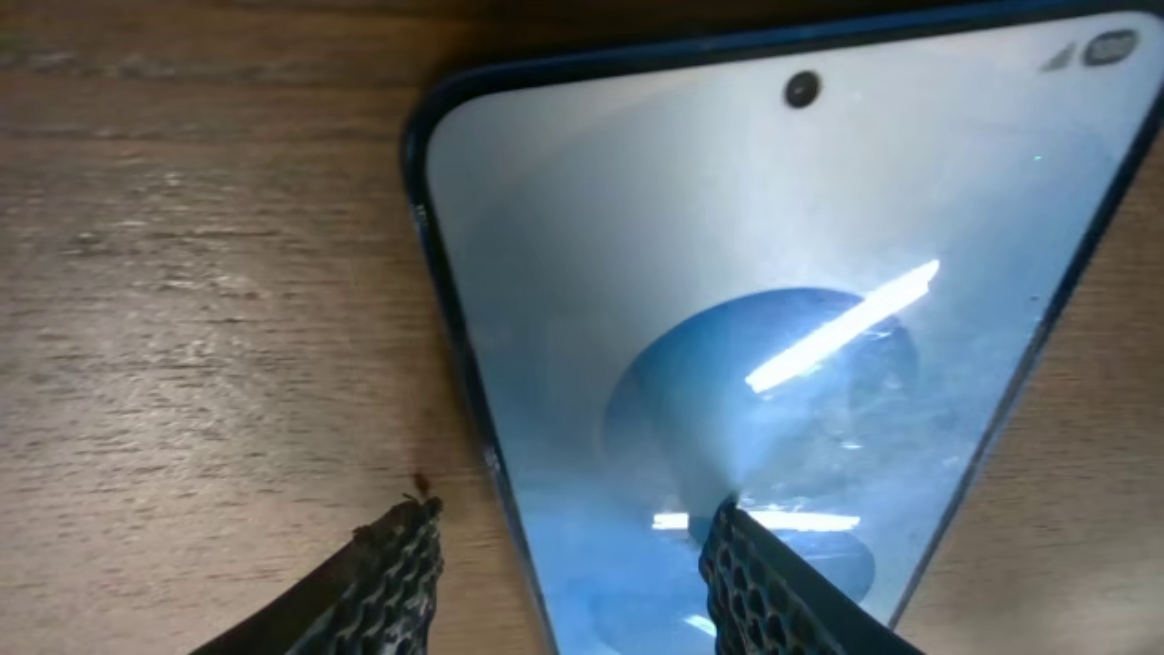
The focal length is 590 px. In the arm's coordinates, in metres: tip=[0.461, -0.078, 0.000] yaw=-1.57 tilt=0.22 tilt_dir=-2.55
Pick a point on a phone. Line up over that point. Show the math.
Phone: at (761, 226)
Where the gripper would land: (577, 537)
Error right in the picture ≈ 0.019 m
Error up in the picture ≈ 0.055 m
Picture right, in the arm's axes = (cos(yaw), sin(yaw)) = (cos(-1.57), sin(-1.57)) = (0.001, -1.000)
Picture up, in the arm's axes = (-sin(yaw), cos(yaw)) = (1.000, 0.001)
Move = error right × picture right + error up × picture up = 0.019 × (0.001, -1.000) + 0.055 × (1.000, 0.001) = (0.055, -0.019) m
Target = tip + move = (0.461, -0.078) + (0.055, -0.019) = (0.516, -0.097) m
Distance to move = √(0.055² + (-0.019)²) = 0.058 m
Lined up before the move (within 0.02 m)? 0.058 ≥ 0.02, so no
